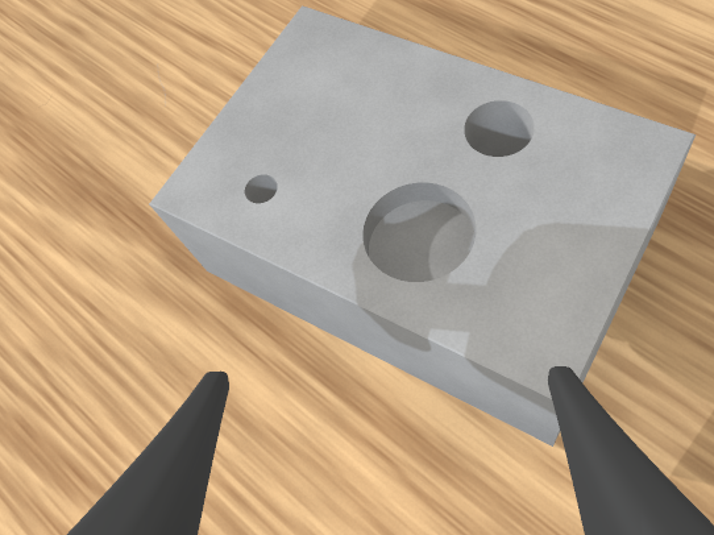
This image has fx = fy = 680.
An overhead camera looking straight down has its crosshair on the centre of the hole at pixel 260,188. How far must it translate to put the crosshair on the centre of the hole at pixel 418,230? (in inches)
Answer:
2.1 in
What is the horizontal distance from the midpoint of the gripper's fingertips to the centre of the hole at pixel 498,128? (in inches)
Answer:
3.8 in
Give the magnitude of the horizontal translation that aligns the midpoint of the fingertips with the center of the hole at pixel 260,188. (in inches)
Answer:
3.5 in
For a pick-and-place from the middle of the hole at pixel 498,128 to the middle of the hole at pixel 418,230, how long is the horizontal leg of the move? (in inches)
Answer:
1.7 in
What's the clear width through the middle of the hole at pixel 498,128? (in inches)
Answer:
0.9 in
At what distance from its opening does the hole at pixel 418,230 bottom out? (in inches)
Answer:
0.4 in
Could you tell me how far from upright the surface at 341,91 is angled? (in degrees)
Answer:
90 degrees
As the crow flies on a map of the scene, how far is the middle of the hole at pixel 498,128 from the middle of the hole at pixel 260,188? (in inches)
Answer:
3.0 in
